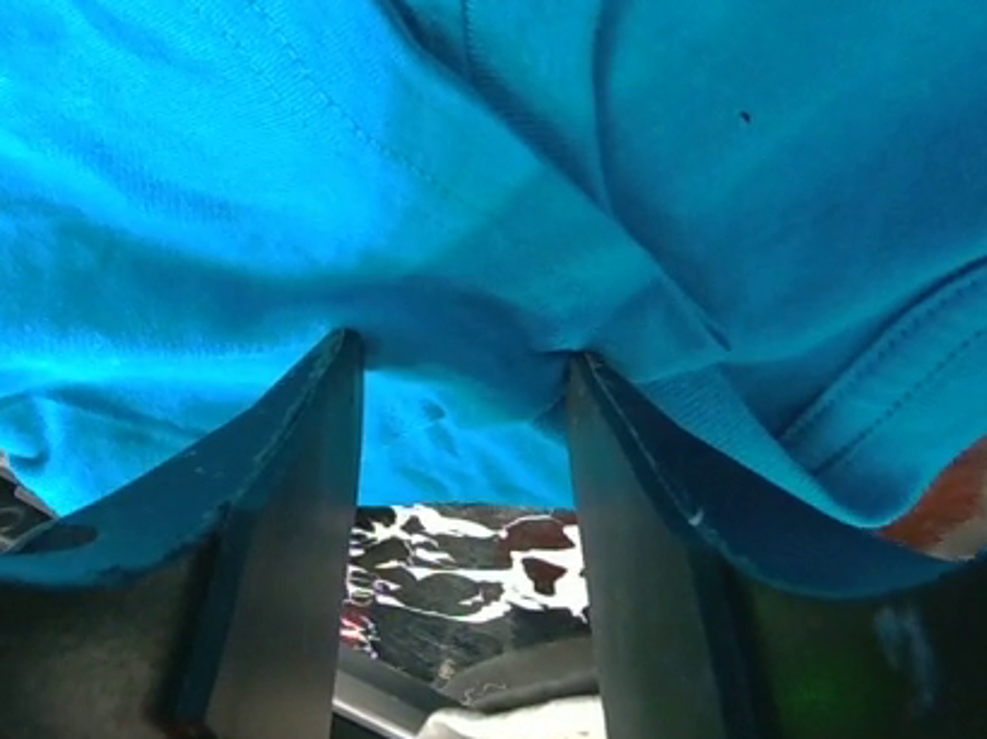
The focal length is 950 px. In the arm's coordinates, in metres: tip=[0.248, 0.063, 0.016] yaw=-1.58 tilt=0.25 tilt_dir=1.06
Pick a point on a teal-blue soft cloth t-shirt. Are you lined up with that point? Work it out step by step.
Teal-blue soft cloth t-shirt: at (728, 25)
Going straight down, the gripper lands at: (456, 366)
Offset right in the picture ≈ 0.031 m
Offset up in the picture ≈ 0.060 m
Picture right, in the arm's axes = (cos(yaw), sin(yaw)) = (cos(-1.58), sin(-1.58)) = (-0.009, -1.000)
Picture up, in the arm's axes = (-sin(yaw), cos(yaw)) = (1.000, -0.009)
Move = offset right · picture right + offset up · picture up = 0.031 · (-0.009, -1.000) + 0.060 · (1.000, -0.009) = (0.060, -0.032) m
New position = tip + move = (0.248, 0.063) + (0.060, -0.032) = (0.308, 0.031) m
Length of the move = √(0.060² + (-0.032)²) = 0.068 m
Lined up (within 0.02 m)? 0.068 ≥ 0.02, so no
